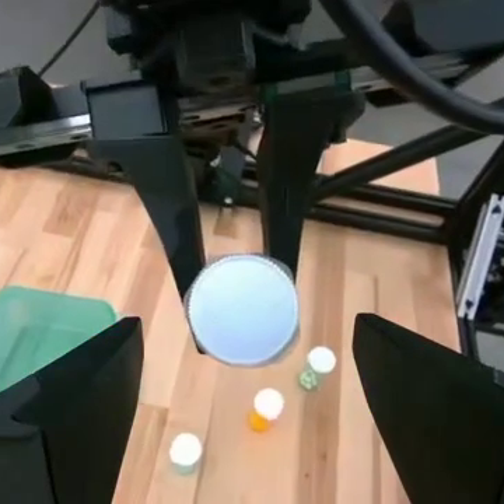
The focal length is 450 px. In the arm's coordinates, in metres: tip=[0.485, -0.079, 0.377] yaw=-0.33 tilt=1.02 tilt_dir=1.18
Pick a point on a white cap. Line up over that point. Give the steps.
White cap: pixel (270, 399)
Going straight down, the gripper lands at: (246, 335)
Error right in the image ≈ 0.079 m
Error up in the image ≈ 0.104 m (as if seen from straight overhead; perspective puts the point's pixel below the landing spot)
Image right, in the arm's axes = (cos(yaw), sin(yaw)) = (cos(-0.33), sin(-0.33)) = (0.946, -0.324)
Image up, in the arm's axes = (-sin(yaw), cos(yaw)) = (0.324, 0.946)
Move = error right · image right + error up · image up = 0.079 · (0.946, -0.324) + 0.104 · (0.324, 0.946) = (0.108, 0.073) m
Target = tip + move = (0.485, -0.079) + (0.108, 0.073) = (0.593, -0.006) m
Distance to move = √(0.108² + 0.073²) = 0.130 m
Already lined up (within 0.02 m)? 0.130 ≥ 0.02, so no
